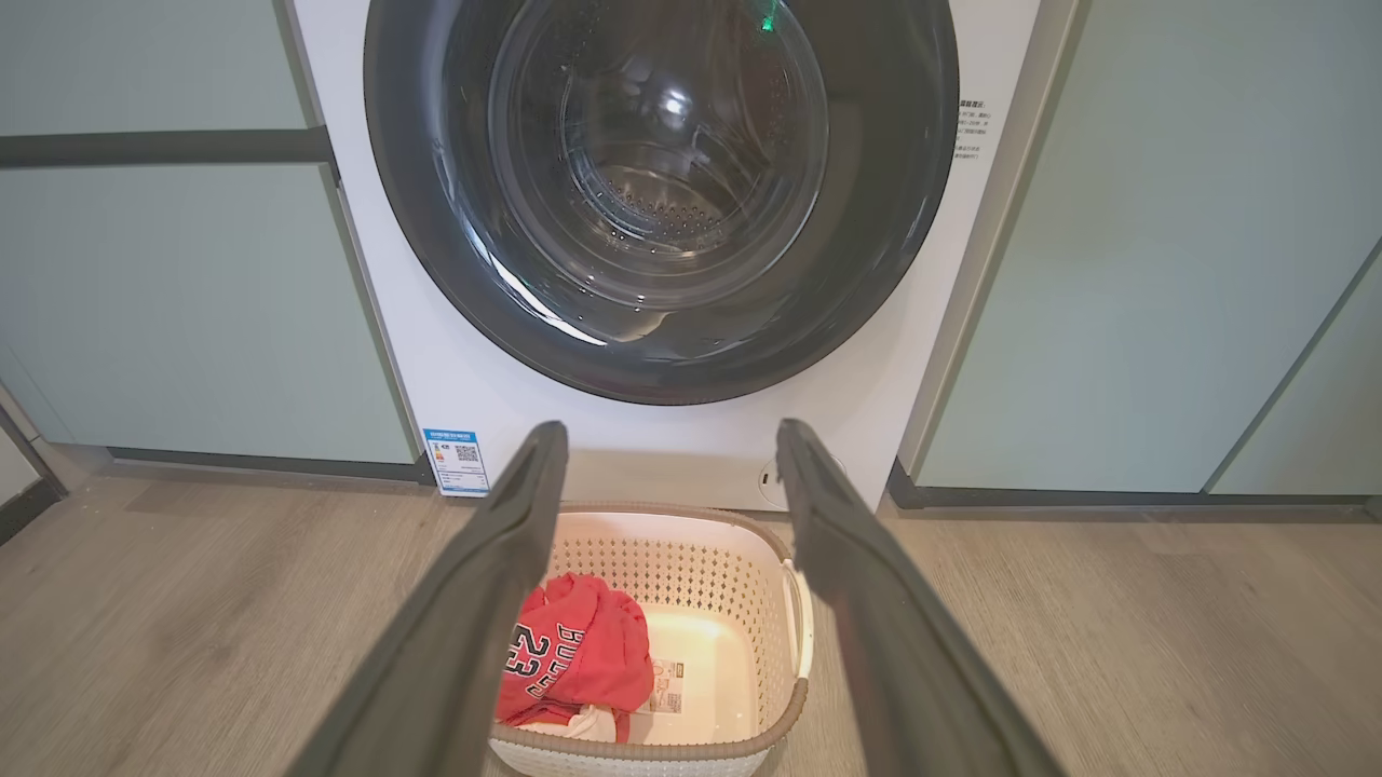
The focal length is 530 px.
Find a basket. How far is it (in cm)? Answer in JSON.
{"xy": [698, 562], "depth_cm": 58.4}
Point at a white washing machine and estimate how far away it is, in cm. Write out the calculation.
Position in the image: (664, 179)
Edges: (361, 254), (961, 254)
Apparent span = 961 - 361 = 600 px
Real span ≈ 59.7 cm
Depth = focal length · real span / apparent span = 530 · 59.7 / 600 = 52.7 cm
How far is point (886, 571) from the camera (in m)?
0.070
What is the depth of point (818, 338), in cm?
51.5
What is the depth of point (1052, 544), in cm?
72.6
